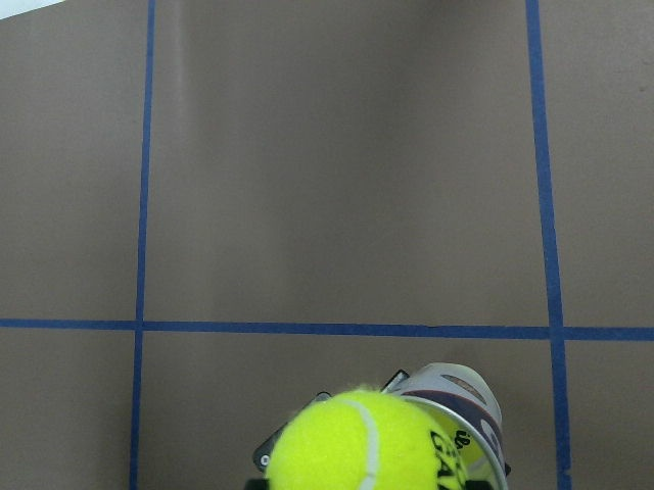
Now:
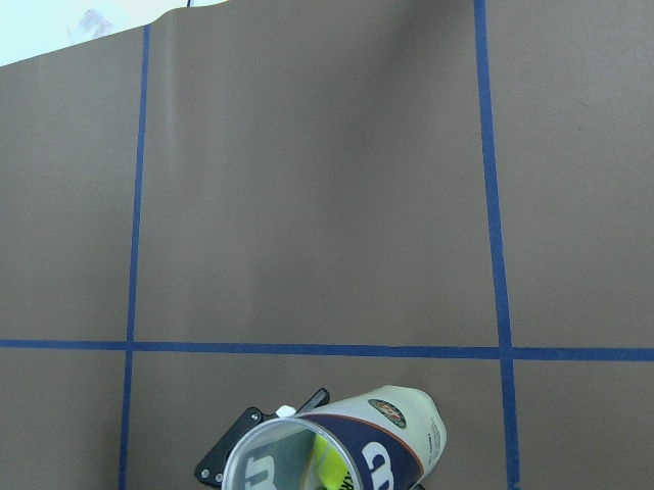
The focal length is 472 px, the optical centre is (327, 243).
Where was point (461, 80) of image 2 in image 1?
[508, 38]
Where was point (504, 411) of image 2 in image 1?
[554, 394]
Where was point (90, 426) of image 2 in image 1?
[97, 410]
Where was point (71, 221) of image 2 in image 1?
[70, 191]
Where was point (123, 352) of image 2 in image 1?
[131, 332]
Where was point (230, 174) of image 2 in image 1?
[249, 140]
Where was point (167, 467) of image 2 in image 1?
[183, 453]
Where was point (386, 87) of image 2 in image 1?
[424, 45]
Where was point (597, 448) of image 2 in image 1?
out of view
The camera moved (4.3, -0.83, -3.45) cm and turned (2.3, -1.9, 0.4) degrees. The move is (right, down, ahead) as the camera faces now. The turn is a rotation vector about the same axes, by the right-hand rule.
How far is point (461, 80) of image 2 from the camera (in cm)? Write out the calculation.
Same point in image 1: (508, 38)
Lens distortion: small
Corrected for the turn = (508, 38) rotated by (-2.3, 1.9, -0.4) degrees = (522, 56)
Shift in x = 522 - 461 = 61 px
Pixels from centre = 522 - 327 = 195 px
Depth = (focal length × move right - pixels from centre × move ahead) / shift = (472 × 4.3 - 195 × (-3.45)) / 61 = (2029.6 - (-672.75)) / 61 = 2702.35 / 61 = 44.3 cm
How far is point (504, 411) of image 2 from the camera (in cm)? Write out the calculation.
Same point in image 1: (554, 394)
Lens distortion: small
Corrected for the turn = (554, 394) rotated by (-2.3, 1.9, -0.4) degrees = (578, 416)
Shift in x = 578 - 504 = 74 px
Pixels from centre = 578 - 327 = 251 px
Depth = (focal length × move right - pixels from centre × move ahead) / shift = (472 × 4.3 - 251 × (-3.45)) / 74 = (2029.6 - (-865.95)) / 74 = 2895.55 / 74 = 39.1 cm
